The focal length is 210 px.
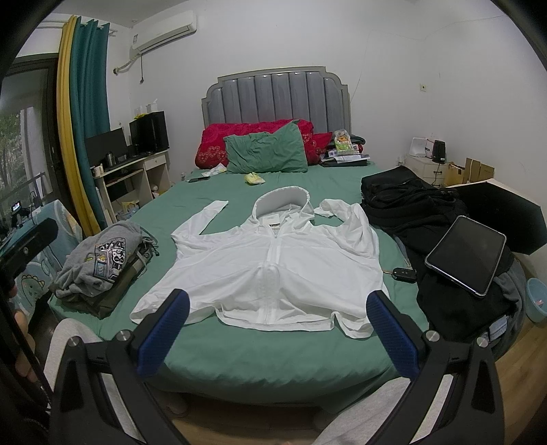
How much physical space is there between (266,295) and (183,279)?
25.5 centimetres

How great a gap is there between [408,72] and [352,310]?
3.023 meters

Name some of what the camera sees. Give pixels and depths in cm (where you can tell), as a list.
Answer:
- green-sheeted bed (274,356): 34.2 cm
- crumpled grey printed sweatshirt (99,260): 42.3 cm
- dark tablet (467,255)
- thin white hooded zip-front jacket (274,260)
- grey padded headboard (277,96): 196.8 cm

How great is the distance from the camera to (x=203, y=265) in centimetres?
58.7

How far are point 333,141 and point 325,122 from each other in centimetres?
55.3

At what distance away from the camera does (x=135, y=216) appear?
3.311ft

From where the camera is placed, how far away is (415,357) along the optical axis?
2.43 inches

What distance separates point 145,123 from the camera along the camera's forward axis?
1.828 meters

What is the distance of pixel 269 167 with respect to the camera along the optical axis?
156.0 cm

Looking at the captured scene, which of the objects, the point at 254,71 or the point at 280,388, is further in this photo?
the point at 254,71

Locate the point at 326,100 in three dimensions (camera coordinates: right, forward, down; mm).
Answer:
(580, 1970, -1420)

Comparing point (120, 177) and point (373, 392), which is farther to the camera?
point (120, 177)

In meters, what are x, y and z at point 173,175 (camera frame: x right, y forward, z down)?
(-1.329, 2.473, -0.693)

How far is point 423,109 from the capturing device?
195.6 cm

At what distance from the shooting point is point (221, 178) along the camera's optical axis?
1452 millimetres

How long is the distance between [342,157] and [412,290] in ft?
4.585

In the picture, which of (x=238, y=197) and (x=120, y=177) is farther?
(x=120, y=177)

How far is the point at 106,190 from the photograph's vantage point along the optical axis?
1427mm
